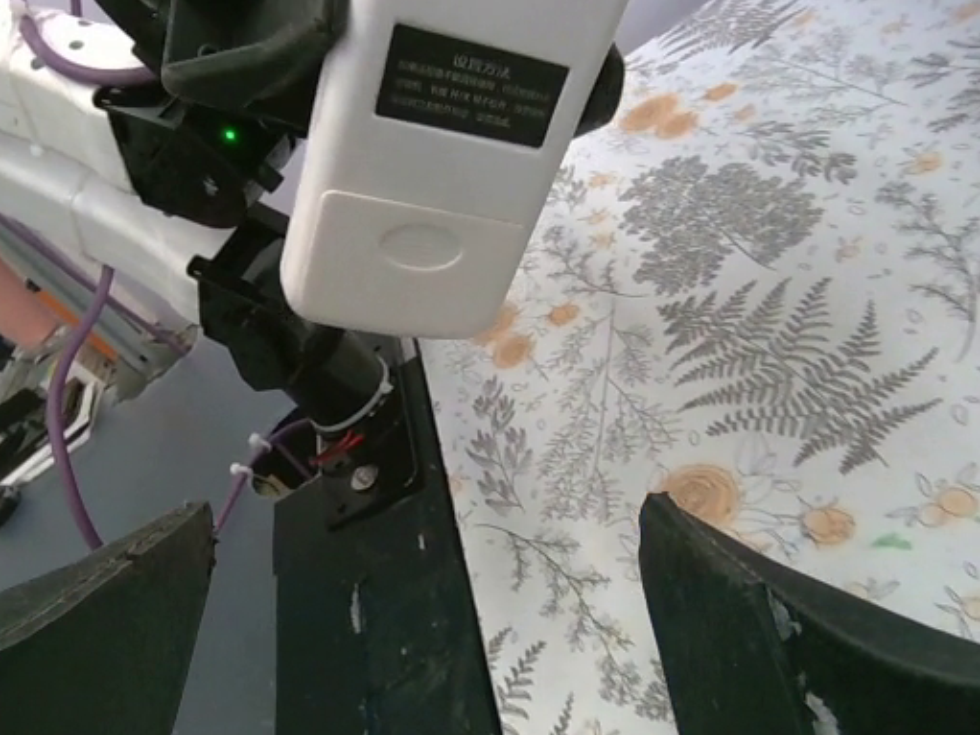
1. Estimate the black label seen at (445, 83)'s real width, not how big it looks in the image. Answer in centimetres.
around 1.7 centimetres
